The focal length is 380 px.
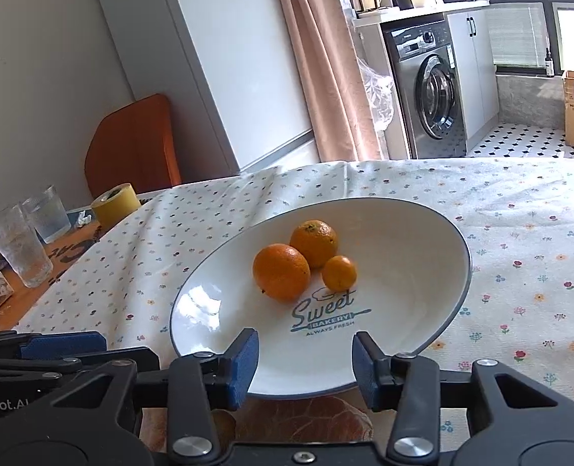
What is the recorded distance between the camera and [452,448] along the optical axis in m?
0.15

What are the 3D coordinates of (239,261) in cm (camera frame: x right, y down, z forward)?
(-4.1, 2.4, 31.7)

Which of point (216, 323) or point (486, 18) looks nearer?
point (216, 323)

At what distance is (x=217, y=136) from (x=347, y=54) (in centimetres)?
53.2

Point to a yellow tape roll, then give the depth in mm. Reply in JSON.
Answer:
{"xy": [116, 205], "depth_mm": 565}

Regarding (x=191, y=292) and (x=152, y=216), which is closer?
(x=191, y=292)

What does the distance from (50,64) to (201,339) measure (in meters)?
1.36

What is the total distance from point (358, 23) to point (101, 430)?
1582mm

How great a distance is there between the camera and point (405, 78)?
1.50 metres

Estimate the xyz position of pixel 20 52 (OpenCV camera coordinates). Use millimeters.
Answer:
(-971, -663, 991)

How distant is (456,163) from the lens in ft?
1.35

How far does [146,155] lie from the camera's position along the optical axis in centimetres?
112.8

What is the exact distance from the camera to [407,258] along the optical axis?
0.885 feet

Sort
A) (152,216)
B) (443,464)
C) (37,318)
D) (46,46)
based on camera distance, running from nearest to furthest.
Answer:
(443,464)
(37,318)
(152,216)
(46,46)

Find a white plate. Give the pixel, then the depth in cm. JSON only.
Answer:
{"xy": [424, 243], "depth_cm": 26.0}

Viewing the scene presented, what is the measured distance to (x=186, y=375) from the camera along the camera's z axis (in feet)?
0.27

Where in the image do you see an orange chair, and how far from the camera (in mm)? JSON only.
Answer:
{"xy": [132, 147], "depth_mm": 1165}

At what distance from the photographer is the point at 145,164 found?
1137mm

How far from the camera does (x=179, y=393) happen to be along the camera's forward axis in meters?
0.07

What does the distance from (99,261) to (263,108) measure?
0.78 meters
